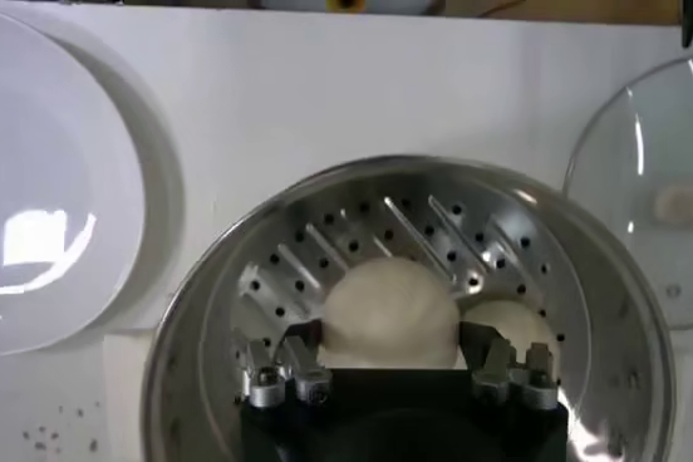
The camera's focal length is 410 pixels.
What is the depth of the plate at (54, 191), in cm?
38.5
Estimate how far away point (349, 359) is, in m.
0.217
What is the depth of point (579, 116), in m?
0.420
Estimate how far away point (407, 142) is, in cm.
41.3
